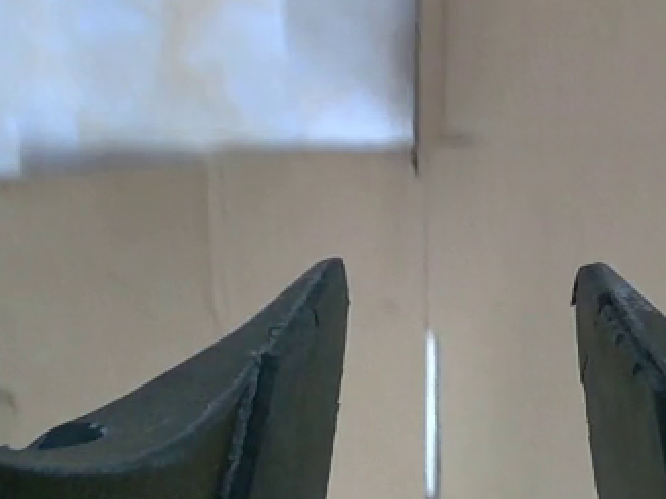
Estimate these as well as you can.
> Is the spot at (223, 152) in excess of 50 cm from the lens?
nope
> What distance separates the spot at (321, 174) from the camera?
roughly 23.9 cm
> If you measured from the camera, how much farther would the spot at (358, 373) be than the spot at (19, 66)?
roughly 3.5 cm
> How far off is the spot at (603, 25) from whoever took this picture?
roughly 23.9 cm
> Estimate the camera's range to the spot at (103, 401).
roughly 24.8 cm
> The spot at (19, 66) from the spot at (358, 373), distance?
roughly 13.0 cm
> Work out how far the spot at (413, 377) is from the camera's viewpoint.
roughly 26.0 cm
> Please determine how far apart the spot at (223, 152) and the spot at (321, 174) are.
roughly 2.9 cm
